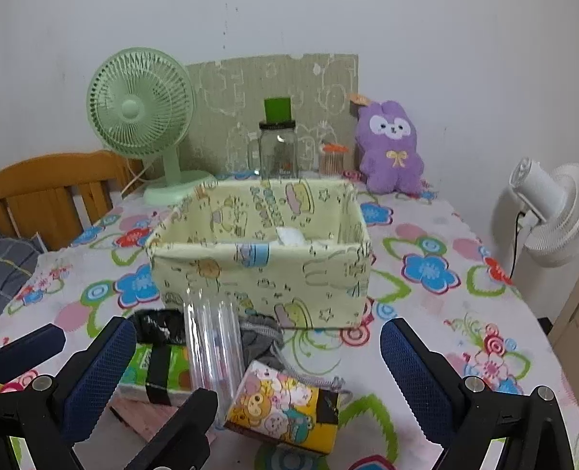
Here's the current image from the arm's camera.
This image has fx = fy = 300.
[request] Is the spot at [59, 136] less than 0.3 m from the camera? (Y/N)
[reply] N
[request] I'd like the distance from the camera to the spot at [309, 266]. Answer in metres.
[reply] That's 0.231 m.
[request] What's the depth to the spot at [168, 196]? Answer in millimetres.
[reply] 565 mm, roughly.
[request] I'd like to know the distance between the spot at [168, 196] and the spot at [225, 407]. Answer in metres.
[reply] It comes to 0.482 m.
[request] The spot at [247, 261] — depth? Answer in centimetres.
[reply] Roughly 23.4 cm from the viewpoint.
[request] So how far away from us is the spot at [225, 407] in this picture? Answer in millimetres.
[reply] It's about 177 mm away.
